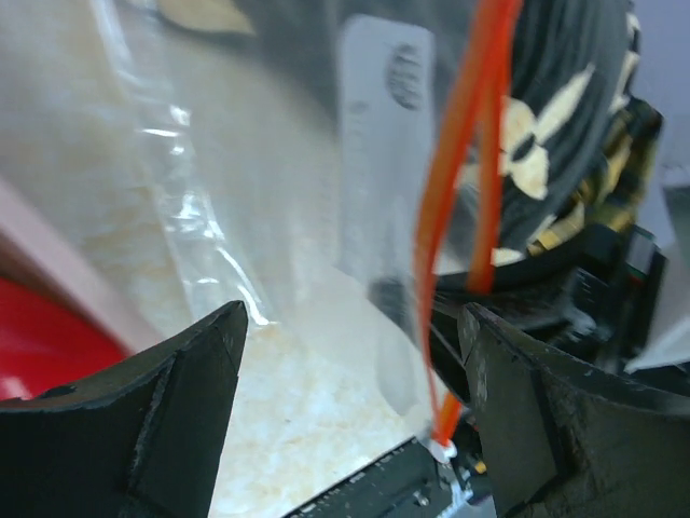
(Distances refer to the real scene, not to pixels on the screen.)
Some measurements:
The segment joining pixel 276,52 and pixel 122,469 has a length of 32.9 centimetres.
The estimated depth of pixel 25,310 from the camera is 17.1 centimetres.
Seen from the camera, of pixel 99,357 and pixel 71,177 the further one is pixel 71,177.
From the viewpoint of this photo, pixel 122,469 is 7.1 centimetres away.
